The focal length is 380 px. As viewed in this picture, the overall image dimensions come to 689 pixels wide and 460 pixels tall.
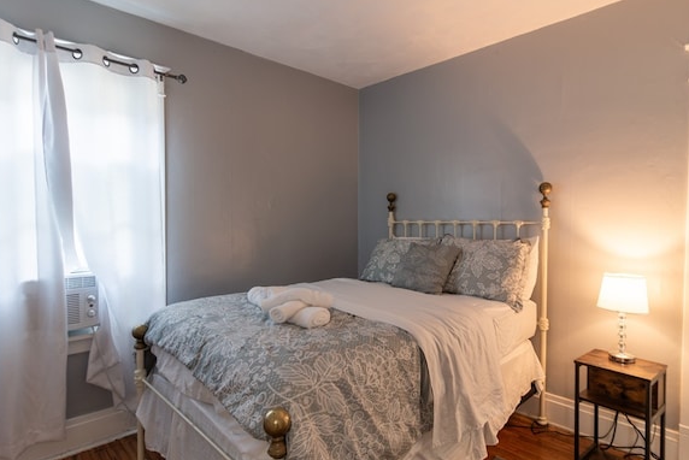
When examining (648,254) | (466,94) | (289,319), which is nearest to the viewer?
(289,319)

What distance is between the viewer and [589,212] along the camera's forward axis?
2.37 m

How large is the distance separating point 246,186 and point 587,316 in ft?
8.48

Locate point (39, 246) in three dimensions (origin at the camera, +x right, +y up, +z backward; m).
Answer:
(-1.65, -0.09, -2.13)

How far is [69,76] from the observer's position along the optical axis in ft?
7.37

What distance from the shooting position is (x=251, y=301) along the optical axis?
2152 mm

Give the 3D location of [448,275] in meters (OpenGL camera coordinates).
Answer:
(0.72, -0.31, -2.58)

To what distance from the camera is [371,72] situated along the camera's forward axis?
3445 mm

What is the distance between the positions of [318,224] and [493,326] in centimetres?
192

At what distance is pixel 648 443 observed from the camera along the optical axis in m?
1.76

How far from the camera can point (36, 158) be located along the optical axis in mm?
2134

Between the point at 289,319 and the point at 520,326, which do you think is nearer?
the point at 289,319

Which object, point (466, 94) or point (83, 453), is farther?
point (466, 94)

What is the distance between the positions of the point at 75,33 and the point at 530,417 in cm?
378

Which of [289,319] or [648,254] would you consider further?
[648,254]

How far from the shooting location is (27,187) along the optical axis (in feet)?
6.94

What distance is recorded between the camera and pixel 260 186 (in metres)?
3.14

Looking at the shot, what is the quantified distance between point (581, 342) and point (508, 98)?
69.1 inches

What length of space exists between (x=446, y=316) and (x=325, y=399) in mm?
883

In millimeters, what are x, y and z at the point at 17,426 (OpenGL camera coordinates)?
(-1733, -1047, -2072)

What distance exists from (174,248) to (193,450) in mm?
1407

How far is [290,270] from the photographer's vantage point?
3.35m

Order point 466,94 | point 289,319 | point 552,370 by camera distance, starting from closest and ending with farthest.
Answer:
point 289,319
point 552,370
point 466,94
